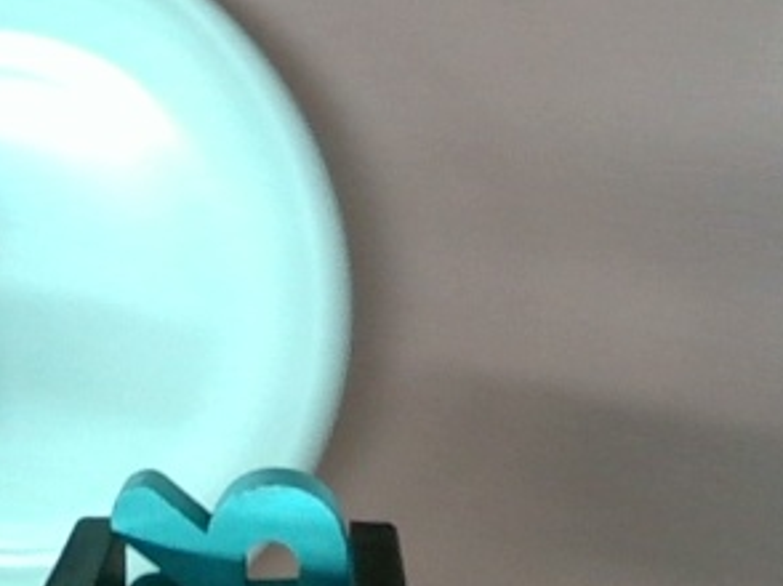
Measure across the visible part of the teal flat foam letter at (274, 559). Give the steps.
Actual span ≈ 2.8 cm
Edge pixels: (151, 562), (350, 558)
Span in pixels = √((350 − 151)² + (562 − 558)²) = 199 px
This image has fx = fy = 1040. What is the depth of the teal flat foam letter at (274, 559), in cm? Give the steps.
Distance = focal length × actual span ÷ span in pixels = 1040 × 2.8 ÷ 199 = 14.6 cm
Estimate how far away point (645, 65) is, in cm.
26.4
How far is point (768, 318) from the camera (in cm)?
26.8
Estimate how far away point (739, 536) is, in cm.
27.6
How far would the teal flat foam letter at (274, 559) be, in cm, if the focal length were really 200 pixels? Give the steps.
Distance = focal length × actual span ÷ span in pixels = 200 × 2.8 ÷ 199 = 2.8 cm
